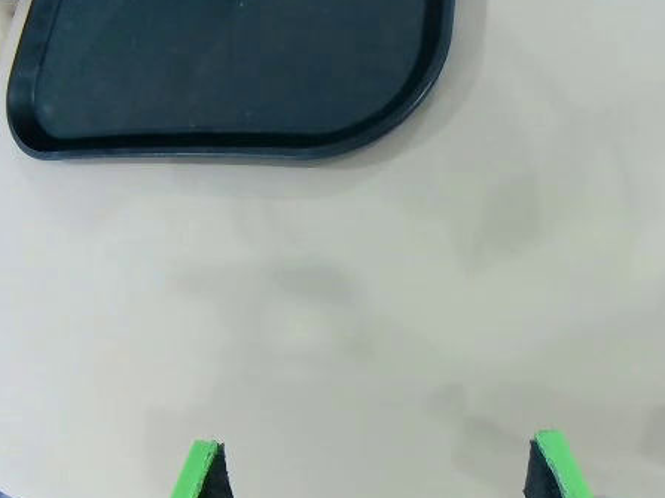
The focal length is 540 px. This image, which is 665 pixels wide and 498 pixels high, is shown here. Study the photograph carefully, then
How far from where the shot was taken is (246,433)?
236 millimetres

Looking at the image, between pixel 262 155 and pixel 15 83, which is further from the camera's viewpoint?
pixel 15 83

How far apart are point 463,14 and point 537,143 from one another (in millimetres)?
68

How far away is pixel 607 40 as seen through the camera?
199 mm

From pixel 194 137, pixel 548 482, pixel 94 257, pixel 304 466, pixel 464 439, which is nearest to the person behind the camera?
pixel 548 482

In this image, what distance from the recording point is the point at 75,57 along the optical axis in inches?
11.26

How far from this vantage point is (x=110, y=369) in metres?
0.26

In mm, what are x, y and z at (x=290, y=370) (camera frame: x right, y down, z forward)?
(-19, 53, 231)

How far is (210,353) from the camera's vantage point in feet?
0.80

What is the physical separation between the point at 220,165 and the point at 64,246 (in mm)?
108

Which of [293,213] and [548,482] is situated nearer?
[548,482]

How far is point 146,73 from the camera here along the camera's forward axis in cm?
26.6

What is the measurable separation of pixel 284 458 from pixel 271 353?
4.8 centimetres

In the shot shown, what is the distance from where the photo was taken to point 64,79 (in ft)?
0.94

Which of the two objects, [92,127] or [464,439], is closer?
[464,439]

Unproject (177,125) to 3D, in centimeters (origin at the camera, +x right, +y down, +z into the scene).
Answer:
(-7.7, -6.2, 25.6)

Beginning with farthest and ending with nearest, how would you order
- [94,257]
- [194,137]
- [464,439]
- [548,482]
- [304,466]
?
[94,257] > [194,137] > [304,466] > [464,439] > [548,482]

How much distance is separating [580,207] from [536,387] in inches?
2.93

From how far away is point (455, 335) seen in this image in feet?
0.69

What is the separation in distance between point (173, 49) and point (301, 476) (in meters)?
0.22

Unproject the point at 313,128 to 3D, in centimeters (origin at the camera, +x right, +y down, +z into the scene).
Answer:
(-0.9, -5.3, 23.3)

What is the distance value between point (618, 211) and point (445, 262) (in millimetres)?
74

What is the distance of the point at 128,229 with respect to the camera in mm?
265
